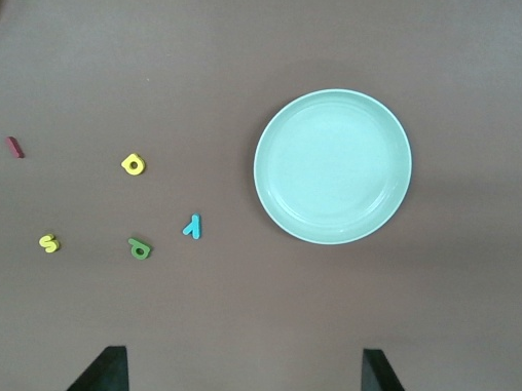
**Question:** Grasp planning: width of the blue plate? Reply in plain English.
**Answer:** The span of the blue plate from edge to edge is 0.197 m.

